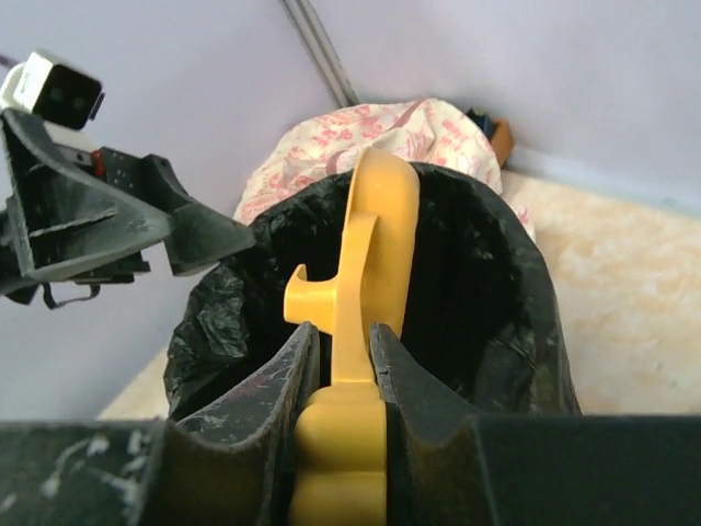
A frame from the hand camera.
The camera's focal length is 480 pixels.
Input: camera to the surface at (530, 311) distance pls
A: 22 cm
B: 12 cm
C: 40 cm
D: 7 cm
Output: A
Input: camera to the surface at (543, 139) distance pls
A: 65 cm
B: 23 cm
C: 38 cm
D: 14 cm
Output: A
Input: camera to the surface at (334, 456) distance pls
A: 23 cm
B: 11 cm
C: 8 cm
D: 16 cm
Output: C
